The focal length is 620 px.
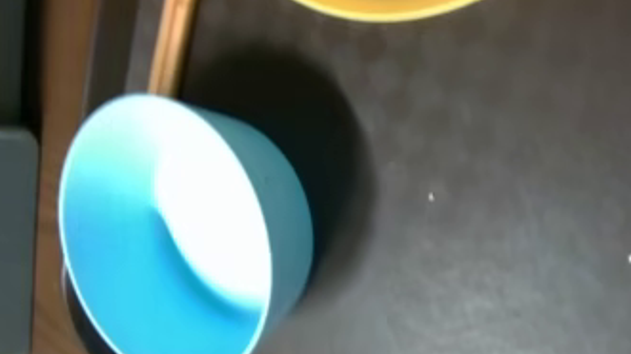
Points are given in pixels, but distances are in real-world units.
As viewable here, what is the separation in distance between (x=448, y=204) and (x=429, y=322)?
49mm

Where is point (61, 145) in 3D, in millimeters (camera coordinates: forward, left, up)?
(362, 139, 17)

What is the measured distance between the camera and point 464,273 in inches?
9.09

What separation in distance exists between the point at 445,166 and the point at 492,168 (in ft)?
0.061

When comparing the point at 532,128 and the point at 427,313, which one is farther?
the point at 427,313

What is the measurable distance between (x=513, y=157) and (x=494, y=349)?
74 mm

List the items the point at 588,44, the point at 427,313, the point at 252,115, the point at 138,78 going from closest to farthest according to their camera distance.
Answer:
the point at 588,44, the point at 427,313, the point at 252,115, the point at 138,78

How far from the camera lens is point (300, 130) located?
26.6cm

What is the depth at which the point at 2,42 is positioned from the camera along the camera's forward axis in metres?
0.348

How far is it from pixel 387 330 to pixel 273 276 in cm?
6.1

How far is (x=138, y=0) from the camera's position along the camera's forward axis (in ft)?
1.010

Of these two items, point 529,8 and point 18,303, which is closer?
point 529,8

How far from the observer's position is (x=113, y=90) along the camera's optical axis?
324 millimetres

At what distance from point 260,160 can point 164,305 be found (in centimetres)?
10.1

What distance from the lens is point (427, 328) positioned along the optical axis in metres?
0.242

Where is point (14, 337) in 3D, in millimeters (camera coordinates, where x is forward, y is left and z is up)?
(396, 185, -101)

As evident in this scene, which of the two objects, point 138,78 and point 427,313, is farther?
point 138,78

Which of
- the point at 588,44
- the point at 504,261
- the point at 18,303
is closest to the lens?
the point at 588,44

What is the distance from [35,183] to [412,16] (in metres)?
0.261

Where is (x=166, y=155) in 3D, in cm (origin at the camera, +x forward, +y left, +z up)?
(29.6, 6.8, 0.9)

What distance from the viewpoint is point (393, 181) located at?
244 mm

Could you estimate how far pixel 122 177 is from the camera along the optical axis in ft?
0.961

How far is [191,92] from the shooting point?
0.977 feet
